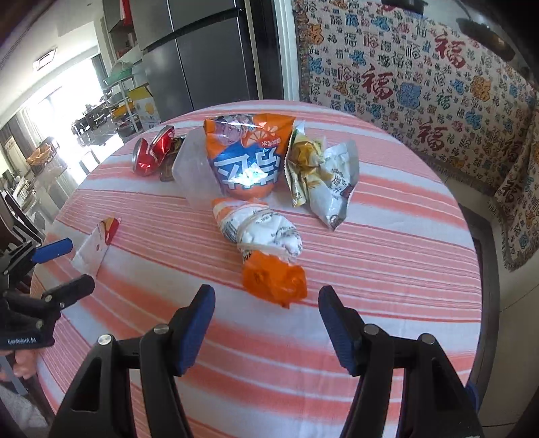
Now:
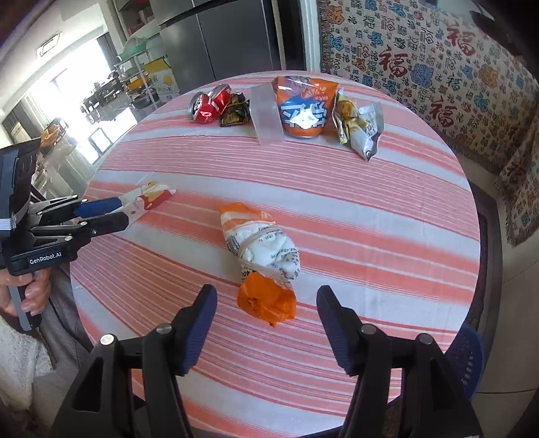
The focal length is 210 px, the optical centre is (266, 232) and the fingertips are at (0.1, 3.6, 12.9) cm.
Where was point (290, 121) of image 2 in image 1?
[228, 181]
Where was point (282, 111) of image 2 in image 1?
[216, 169]
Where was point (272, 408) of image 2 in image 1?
out of view
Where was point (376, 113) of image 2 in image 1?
[349, 155]
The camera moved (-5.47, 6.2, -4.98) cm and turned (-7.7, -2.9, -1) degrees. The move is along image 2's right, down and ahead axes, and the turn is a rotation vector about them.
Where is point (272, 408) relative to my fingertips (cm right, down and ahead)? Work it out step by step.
Same point in image 1: out of view, so can't triangulate
Depth ≈ 12.0 cm
Right of the camera ≈ 0.5 cm
Down from the camera ≈ 13.7 cm
From the fingertips = (right, down, depth) − fingertips = (0.5, 13.7, 12.0) − (0.1, 3.6, 12.9) = (0.4, 10.1, -0.9) cm
Between the fingers? no
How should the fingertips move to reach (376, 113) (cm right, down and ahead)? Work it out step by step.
Same point in image 1: (349, 155)
Lens distortion: too large to triangulate
Depth ≈ 20.9 cm
Right of the camera ≈ 14.0 cm
Down from the camera ≈ -15.2 cm
From the fingertips = (right, down, depth) − fingertips = (14.0, -15.2, 20.9) − (0.1, 3.6, 12.9) = (13.9, -18.8, 8.0) cm
Between the fingers? no
